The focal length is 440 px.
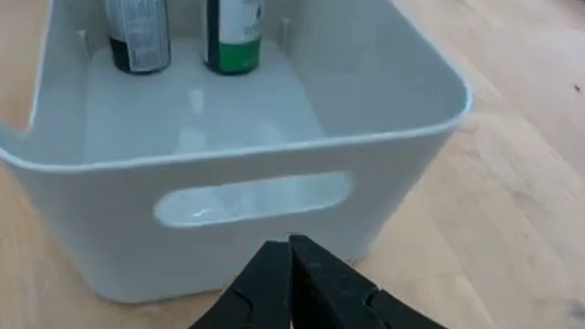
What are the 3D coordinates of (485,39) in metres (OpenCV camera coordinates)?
(0.141, -0.092, 0.340)

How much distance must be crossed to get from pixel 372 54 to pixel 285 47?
102 mm

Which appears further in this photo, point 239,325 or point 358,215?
point 358,215

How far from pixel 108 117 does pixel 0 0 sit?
0.533ft

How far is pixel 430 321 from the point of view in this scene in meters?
0.067

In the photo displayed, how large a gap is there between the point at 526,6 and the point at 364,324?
406 millimetres

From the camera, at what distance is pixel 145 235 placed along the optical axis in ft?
0.414

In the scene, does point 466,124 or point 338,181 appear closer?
point 338,181

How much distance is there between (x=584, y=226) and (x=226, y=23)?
0.680 feet

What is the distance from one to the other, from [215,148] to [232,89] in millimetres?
51

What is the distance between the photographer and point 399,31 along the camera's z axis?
177mm

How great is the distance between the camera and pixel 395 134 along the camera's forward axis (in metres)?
0.124

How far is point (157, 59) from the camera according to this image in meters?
0.248

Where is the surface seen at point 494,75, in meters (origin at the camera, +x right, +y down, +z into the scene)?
(0.133, -0.058, 0.306)

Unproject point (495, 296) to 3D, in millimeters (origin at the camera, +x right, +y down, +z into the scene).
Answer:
(82, 54, 186)

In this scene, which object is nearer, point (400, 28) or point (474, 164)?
point (400, 28)

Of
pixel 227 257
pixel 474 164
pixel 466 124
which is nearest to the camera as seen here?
pixel 227 257

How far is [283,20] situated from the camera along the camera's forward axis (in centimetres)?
27.6

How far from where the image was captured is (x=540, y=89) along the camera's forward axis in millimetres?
302

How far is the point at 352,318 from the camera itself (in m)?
0.066

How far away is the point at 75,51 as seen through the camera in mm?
222

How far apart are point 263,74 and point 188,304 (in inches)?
6.07

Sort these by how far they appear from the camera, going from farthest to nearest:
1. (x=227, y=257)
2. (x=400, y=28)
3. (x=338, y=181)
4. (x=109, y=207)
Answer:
(x=338, y=181) > (x=400, y=28) > (x=227, y=257) > (x=109, y=207)
